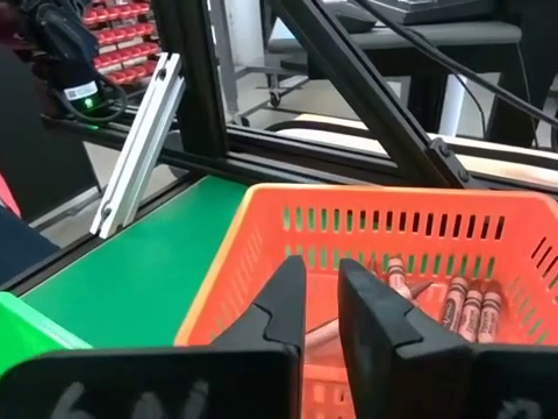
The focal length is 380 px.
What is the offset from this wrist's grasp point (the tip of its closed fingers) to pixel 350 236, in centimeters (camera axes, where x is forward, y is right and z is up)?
(9.9, 2.6, 0.4)

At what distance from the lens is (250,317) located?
2.74 inches

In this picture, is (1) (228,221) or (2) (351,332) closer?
(2) (351,332)

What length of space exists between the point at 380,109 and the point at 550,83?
17.98 inches

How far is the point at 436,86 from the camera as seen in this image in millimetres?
1157

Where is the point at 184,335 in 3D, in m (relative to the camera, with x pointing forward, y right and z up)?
(0.127, -0.032, -0.042)

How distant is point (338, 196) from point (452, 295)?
0.079 m

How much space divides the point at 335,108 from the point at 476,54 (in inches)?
91.95

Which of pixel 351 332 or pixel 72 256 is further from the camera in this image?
pixel 72 256

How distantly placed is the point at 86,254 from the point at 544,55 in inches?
23.71

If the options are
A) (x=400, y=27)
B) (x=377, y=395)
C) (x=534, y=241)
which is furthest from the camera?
(x=400, y=27)

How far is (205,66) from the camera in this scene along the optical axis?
29.4cm

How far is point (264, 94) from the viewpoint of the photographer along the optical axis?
118.44 inches

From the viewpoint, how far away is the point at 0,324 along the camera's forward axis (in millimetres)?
150

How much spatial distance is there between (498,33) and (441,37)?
2.94 inches

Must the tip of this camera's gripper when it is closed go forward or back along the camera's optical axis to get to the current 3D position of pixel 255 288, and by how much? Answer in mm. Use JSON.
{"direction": "forward", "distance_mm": 81}

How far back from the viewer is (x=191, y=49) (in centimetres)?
28.6

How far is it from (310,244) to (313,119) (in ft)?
0.796

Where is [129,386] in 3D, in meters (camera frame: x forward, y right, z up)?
(0.037, -0.015, -0.017)

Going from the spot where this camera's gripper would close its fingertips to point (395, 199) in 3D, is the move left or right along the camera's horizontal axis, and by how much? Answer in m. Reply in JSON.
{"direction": "right", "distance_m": 0.047}

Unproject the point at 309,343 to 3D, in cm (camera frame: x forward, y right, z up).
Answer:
(17.6, 1.4, -6.3)

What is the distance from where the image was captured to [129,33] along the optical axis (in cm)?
298.2

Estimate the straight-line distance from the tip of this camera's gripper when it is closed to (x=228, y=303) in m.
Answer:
0.063

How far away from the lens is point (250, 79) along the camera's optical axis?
10.326 ft

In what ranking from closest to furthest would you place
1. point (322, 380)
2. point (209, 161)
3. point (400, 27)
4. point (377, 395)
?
point (377, 395)
point (322, 380)
point (400, 27)
point (209, 161)

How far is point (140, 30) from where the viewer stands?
306.4 cm
